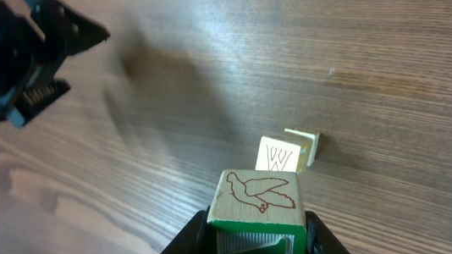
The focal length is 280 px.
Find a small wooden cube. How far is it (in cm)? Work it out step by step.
Pixel: (256, 221)
Edges: (207, 223), (305, 223)
Span in pixels = 305 − 207 = 98 px
True span ≈ 2.9 cm
Distance = focal length × true span ÷ span in pixels = 280 × 2.9 ÷ 98 = 8.3 cm
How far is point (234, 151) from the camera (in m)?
0.313
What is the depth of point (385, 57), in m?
0.250
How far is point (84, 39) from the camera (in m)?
0.257
